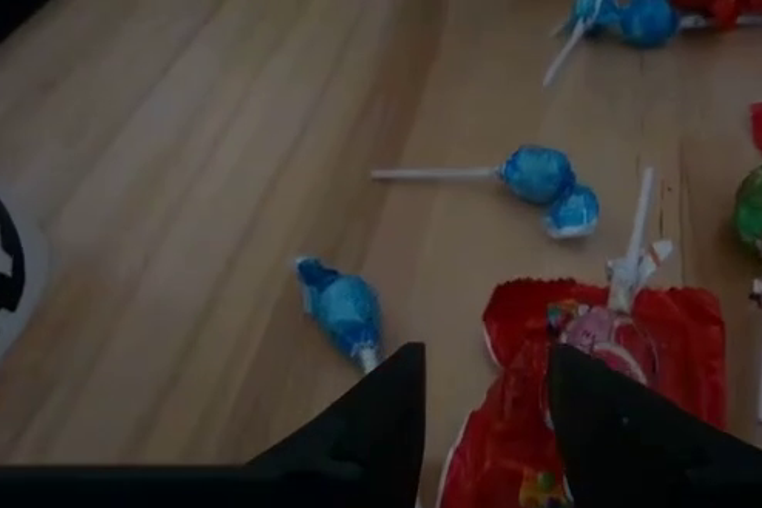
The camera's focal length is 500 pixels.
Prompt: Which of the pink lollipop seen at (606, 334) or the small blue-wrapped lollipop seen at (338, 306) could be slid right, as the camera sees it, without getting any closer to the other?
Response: The pink lollipop.

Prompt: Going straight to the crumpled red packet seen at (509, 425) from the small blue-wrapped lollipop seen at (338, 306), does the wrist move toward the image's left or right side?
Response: Right.

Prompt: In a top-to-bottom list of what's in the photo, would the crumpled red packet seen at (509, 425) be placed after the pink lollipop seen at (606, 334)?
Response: Yes.

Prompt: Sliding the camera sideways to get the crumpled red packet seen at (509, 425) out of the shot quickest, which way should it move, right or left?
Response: Left.

